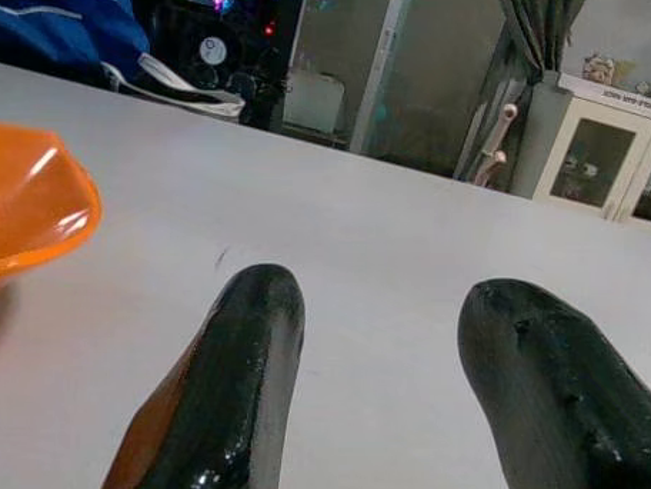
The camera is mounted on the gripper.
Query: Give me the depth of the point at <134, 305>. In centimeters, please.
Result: 26.5 cm
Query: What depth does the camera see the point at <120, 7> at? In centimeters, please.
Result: 79.4 cm
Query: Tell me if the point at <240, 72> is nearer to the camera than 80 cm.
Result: no
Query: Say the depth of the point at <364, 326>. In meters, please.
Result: 0.301 m
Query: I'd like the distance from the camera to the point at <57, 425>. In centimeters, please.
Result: 18.7 cm
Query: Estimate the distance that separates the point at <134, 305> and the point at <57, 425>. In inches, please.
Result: 3.3 in
